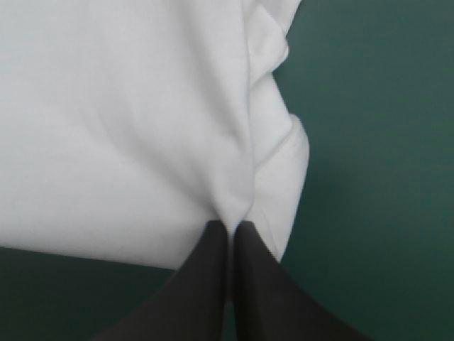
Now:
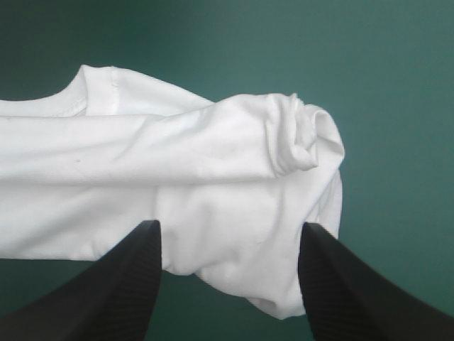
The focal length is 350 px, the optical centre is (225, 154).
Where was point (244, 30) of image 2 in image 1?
out of view
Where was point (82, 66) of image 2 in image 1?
out of view
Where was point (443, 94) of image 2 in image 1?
out of view
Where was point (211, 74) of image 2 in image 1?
out of view
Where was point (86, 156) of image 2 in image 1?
out of view
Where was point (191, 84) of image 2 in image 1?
out of view
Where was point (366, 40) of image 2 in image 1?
out of view
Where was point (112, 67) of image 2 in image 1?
out of view
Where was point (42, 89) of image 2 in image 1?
out of view
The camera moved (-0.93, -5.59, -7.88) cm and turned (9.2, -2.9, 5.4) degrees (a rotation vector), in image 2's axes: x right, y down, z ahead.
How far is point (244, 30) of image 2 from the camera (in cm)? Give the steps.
Same point in image 1: out of view, so can't triangulate
Estimated depth ≈ 26.9 cm
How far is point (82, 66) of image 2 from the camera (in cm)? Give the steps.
Same point in image 1: out of view, so can't triangulate
Estimated depth ≈ 27.7 cm
